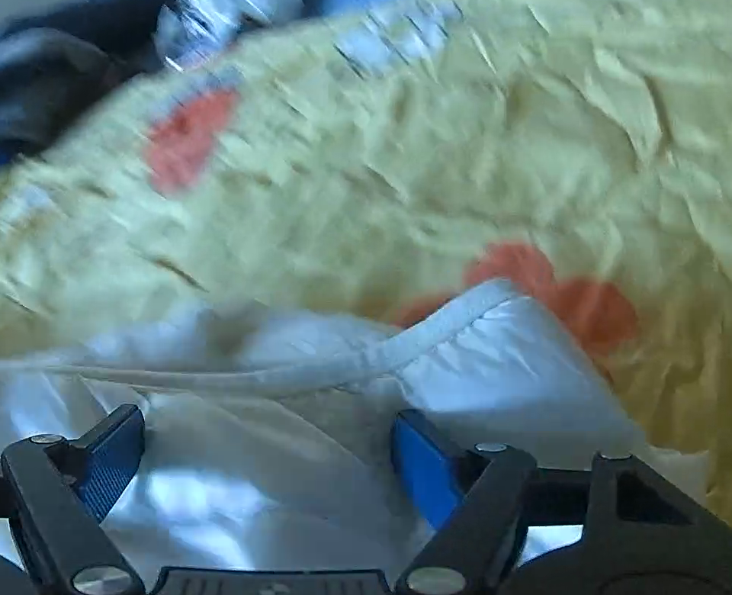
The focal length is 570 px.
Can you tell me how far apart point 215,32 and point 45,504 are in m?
0.631

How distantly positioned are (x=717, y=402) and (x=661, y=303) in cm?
4.6

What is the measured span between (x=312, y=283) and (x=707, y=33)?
0.300m

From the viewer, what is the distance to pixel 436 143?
310 millimetres

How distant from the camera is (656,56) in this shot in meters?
0.294

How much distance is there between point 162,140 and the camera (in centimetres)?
43.6

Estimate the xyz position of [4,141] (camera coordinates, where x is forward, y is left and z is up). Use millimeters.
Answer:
(504, 381, 169)

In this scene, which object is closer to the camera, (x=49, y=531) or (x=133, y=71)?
(x=49, y=531)

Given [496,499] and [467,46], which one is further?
[467,46]

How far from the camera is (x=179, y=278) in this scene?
310 mm

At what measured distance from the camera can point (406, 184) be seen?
29.6cm

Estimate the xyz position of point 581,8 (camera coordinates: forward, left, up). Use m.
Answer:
(0.353, -0.163, 0.203)

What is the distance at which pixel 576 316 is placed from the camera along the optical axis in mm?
210

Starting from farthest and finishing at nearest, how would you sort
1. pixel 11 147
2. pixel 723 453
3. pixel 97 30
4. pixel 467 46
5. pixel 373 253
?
pixel 97 30 → pixel 11 147 → pixel 467 46 → pixel 373 253 → pixel 723 453

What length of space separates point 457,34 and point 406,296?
23.8 cm

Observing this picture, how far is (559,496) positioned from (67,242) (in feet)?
1.301

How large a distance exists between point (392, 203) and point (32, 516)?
0.809 feet

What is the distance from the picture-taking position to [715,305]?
18.8 cm

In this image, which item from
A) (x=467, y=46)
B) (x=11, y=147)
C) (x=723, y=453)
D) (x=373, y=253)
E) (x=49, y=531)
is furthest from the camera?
(x=11, y=147)

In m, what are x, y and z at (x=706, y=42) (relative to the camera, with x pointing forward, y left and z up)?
(0.287, -0.222, 0.154)

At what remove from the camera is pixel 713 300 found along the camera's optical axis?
190 mm

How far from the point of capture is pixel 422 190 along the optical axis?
28.9cm

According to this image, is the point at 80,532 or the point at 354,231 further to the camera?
the point at 354,231
